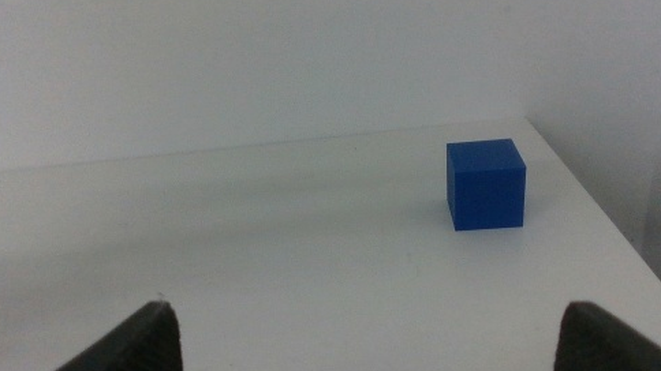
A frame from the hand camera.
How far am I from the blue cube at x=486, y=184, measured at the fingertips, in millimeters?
My estimate: 344 mm.
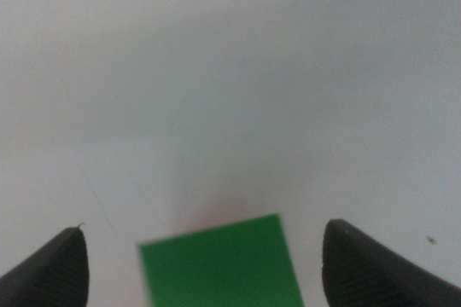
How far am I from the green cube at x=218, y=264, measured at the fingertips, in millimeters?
My estimate: 18 mm.
